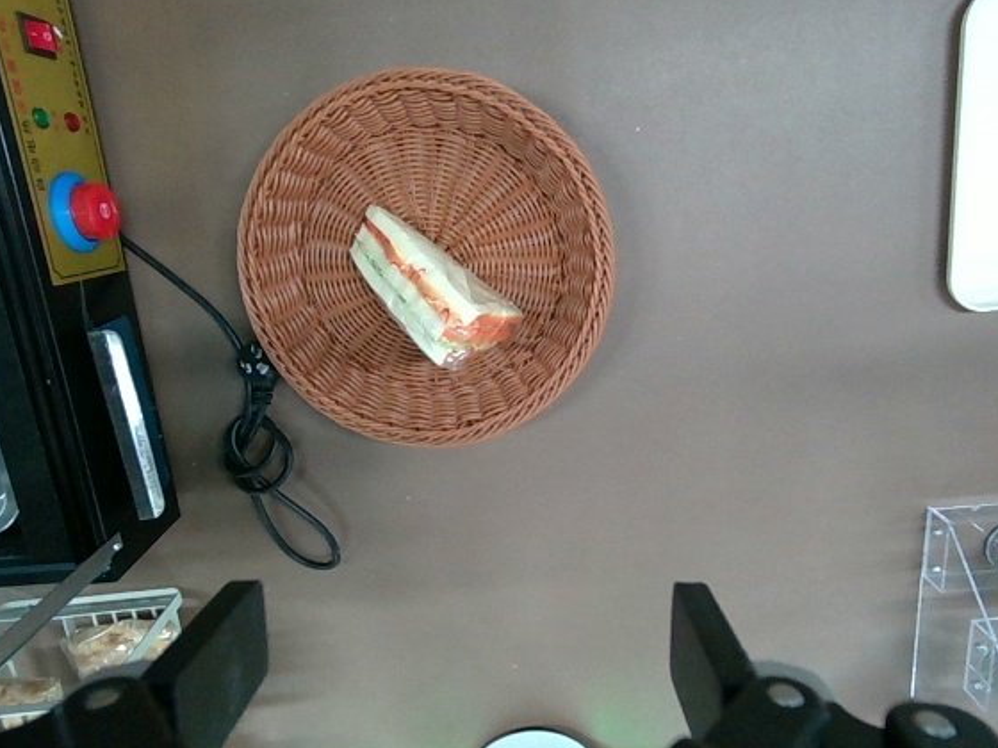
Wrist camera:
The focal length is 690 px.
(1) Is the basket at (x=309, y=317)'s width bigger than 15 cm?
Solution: yep
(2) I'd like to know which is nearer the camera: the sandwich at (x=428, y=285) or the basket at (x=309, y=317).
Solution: The sandwich is nearer.
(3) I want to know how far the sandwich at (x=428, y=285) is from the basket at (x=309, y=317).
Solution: About 14.4 cm, straight-line.
